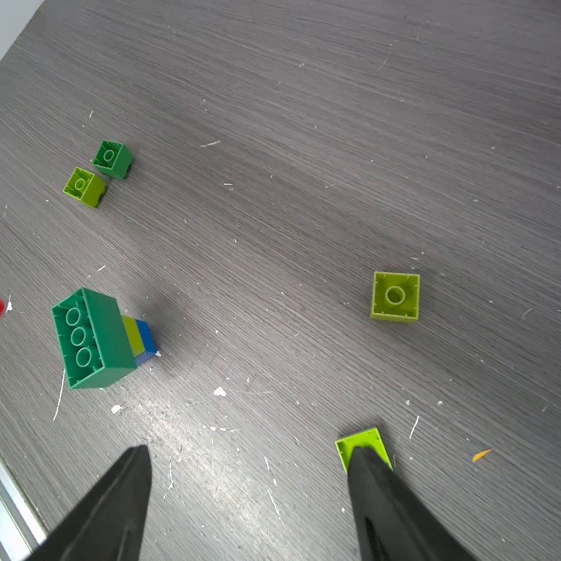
Prompt: In standard image pixel coordinates, would the check x(the small lime-green square plastic brick at (398,289)) < x(the green block at (98,357)) pass?
Response: no

Prompt: Asked which side of the green block at (98,357) the small lime-green square plastic brick at (398,289) is on, which answer would be a lie, right or left?
Response: left

